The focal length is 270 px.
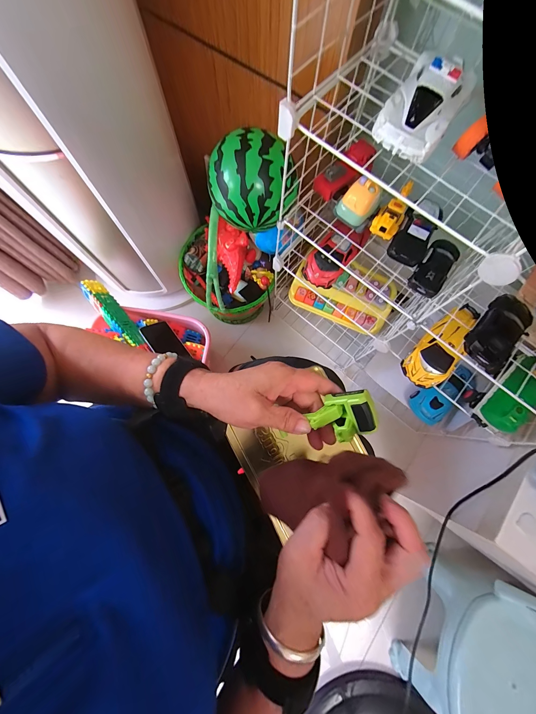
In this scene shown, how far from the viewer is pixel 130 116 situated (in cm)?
58.1

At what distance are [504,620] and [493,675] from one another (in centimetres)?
10.7

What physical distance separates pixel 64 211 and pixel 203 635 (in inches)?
28.67

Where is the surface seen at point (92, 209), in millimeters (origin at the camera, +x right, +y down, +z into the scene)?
(-372, -312, 565)

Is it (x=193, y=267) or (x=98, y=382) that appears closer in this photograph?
(x=98, y=382)

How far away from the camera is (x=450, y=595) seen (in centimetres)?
63.4

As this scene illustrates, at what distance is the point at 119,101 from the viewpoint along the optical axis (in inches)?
21.23

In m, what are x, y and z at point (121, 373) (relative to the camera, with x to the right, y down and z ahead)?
(-0.147, 0.016, 0.268)

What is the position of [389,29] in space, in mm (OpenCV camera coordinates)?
(161, -433, 352)

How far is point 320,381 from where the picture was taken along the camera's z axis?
0.819ft

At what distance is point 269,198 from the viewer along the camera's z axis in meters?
0.455

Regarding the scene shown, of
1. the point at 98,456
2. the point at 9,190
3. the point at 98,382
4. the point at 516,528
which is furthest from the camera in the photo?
the point at 9,190

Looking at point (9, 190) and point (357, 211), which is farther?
point (9, 190)

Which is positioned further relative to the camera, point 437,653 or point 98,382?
point 437,653

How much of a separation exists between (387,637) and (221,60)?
4.551 ft

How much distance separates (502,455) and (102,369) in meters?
0.726

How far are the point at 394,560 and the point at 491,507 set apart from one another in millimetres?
470

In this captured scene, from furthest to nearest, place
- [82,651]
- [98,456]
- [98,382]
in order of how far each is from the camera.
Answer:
[98,382] → [98,456] → [82,651]

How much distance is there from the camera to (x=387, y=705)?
662 millimetres

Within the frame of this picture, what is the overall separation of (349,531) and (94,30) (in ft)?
2.380

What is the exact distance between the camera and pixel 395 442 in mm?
839

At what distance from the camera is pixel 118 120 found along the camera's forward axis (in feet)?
1.895

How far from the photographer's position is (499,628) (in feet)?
1.927
